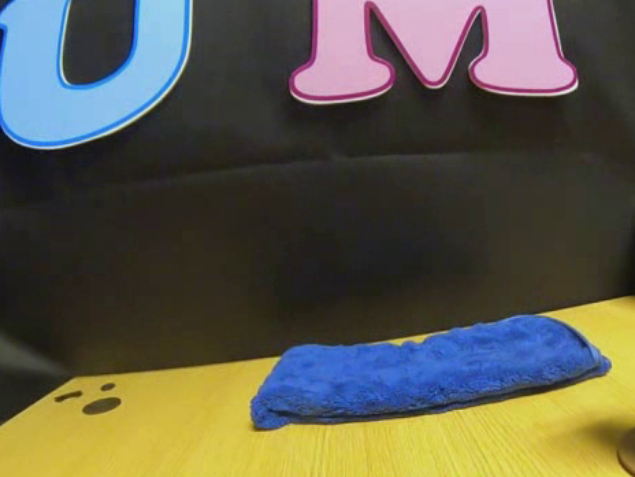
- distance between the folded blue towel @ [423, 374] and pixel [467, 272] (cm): 22.9
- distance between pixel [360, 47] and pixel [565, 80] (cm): 28.2
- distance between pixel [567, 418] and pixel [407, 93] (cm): 44.9
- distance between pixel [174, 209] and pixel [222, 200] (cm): 6.5
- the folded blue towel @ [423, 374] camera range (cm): 40.2
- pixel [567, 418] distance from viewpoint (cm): 28.7
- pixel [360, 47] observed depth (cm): 50.3
